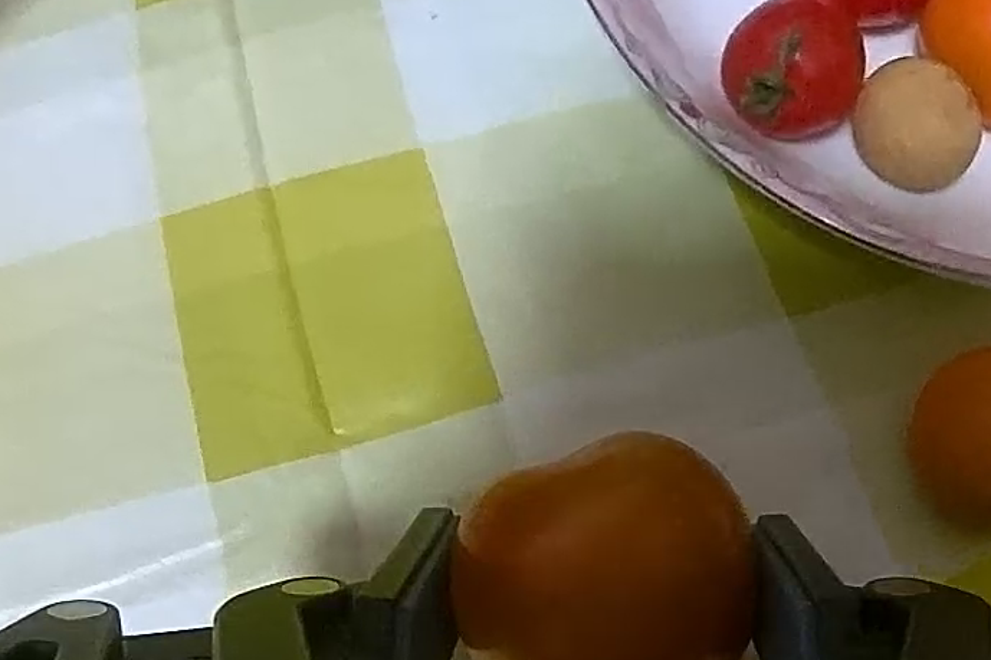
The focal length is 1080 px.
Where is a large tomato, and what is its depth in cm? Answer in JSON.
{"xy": [607, 601], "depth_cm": 12.7}
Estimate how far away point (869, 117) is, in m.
0.19
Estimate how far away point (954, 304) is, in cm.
20.6
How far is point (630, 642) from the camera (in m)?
0.13
